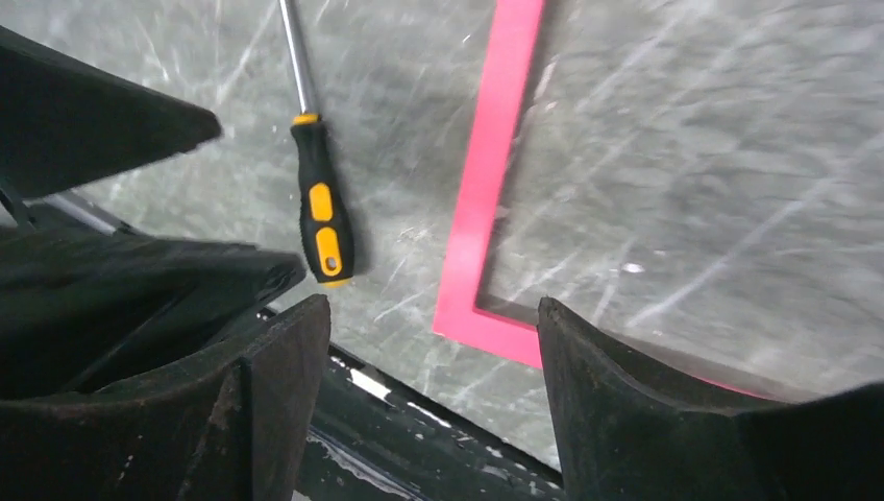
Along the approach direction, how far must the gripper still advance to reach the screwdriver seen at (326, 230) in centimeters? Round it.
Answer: approx. 10 cm
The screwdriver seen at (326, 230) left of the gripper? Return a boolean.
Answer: true
